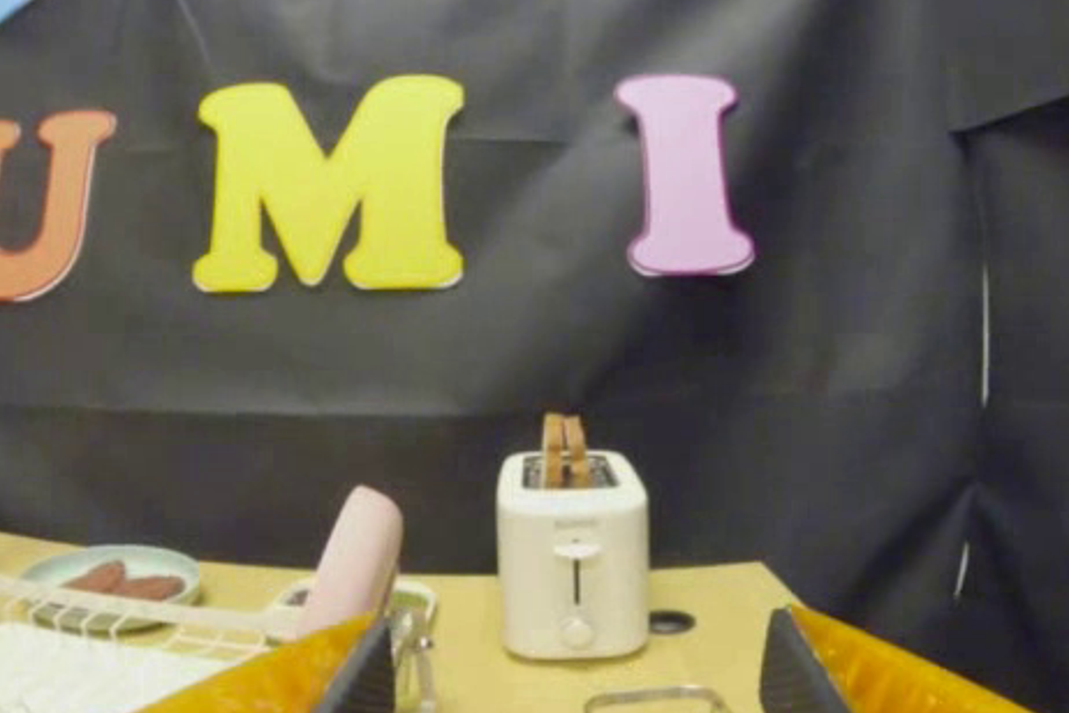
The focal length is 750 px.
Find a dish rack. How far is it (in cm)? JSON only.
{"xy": [19, 658], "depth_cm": 39.8}
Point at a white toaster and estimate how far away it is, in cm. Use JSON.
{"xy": [574, 531], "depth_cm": 54.7}
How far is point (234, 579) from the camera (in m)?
0.69
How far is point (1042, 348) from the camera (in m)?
0.83
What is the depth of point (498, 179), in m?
0.87
